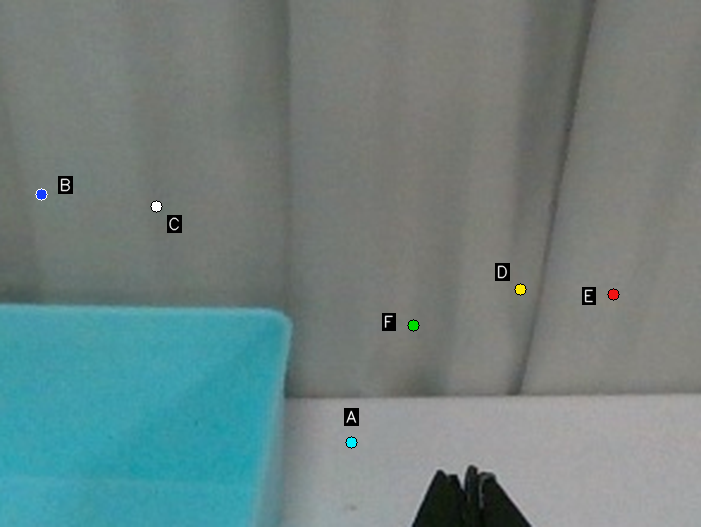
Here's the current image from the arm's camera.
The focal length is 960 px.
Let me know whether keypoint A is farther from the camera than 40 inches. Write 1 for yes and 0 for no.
0
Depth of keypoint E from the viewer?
19.2 inches from the camera.
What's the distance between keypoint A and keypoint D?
Approximately 4.7 inches.
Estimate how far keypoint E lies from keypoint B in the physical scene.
About 11.3 inches apart.
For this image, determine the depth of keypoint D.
19.5 inches.
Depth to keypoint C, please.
About 18.0 inches.
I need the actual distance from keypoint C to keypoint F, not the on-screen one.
About 5.8 inches apart.
